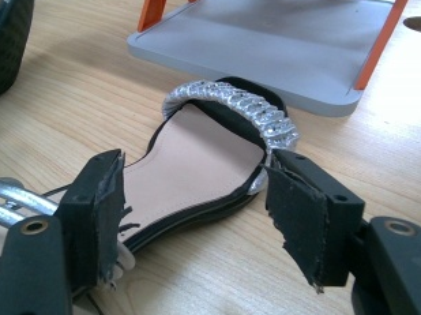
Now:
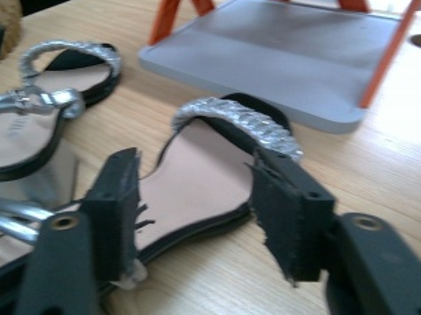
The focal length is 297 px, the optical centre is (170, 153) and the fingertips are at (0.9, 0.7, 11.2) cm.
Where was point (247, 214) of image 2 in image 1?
[242, 200]
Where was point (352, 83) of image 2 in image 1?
[347, 66]
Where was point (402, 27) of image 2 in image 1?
[398, 10]
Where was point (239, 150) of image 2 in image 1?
[232, 134]
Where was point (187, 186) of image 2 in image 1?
[178, 171]
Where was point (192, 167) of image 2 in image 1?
[184, 151]
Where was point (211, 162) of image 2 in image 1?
[204, 147]
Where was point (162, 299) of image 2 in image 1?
[155, 289]
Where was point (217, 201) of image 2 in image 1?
[210, 186]
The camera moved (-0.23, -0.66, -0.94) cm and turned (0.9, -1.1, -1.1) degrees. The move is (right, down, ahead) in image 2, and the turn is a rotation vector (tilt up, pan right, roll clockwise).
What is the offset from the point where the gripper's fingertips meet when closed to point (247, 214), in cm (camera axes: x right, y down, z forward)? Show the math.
Match in image 1: (242, 200)
Lens distortion: small
Without the rotation = (242, 200) rotated by (-0.9, 1.1, 1.1) degrees = (247, 206)
Parallax in y = 206 - 214 = -8 px, too small to triangulate
Depth ~ 18.2 cm
Right of the camera = (x - centre x) * depth / focal length = (247 - 170) * 18.2 / 297 = 4.7 cm
Down from the camera = (y - centre y) * depth / focal length = (214 - 153) * 18.2 / 297 = 3.7 cm
Offset = (right, down, depth) - fingertips = (4.7, 3.7, 18.2) - (0.9, 0.7, 11.2) = (3.8, 3.0, 7.0) cm
Between the fingers? no
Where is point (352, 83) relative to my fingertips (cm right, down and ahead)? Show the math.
Match in image 1: (347, 66)
Lens distortion: small
Without the rotation = (347, 66) rotated by (-0.9, 1.1, 1.1) degrees = (356, 74)
Parallax in y = 74 - 83 = -9 px, too small to triangulate
Depth ~ 27.6 cm
Right of the camera = (x - centre x) * depth / focal length = (352 - 170) * 27.6 / 297 = 16.9 cm
Down from the camera = (y - centre y) * depth / focal length = (83 - 153) * 27.6 / 297 = -6.5 cm
Offset = (right, down, depth) - fingertips = (16.9, -6.5, 27.6) - (0.9, 0.7, 11.2) = (16.0, -7.2, 16.4) cm
Between the fingers? no
